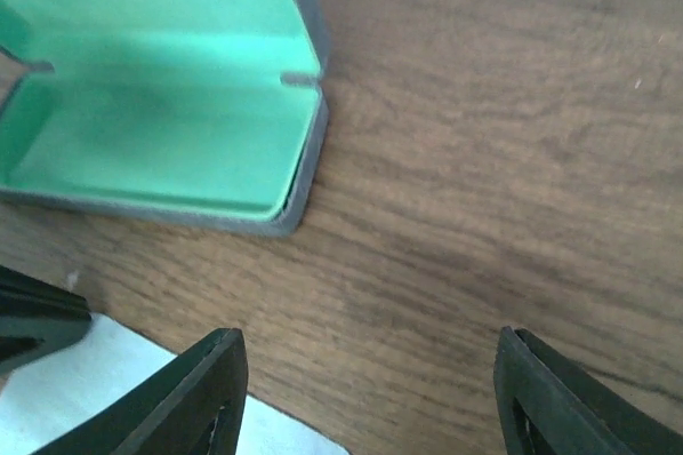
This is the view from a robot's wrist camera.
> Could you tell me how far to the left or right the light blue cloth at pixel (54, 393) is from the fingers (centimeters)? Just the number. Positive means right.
-11.8
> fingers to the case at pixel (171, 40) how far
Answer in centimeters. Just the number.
17.0
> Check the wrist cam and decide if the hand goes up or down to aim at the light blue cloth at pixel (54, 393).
down
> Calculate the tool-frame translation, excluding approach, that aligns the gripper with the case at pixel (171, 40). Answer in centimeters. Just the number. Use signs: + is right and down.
[-8.9, -5.0]
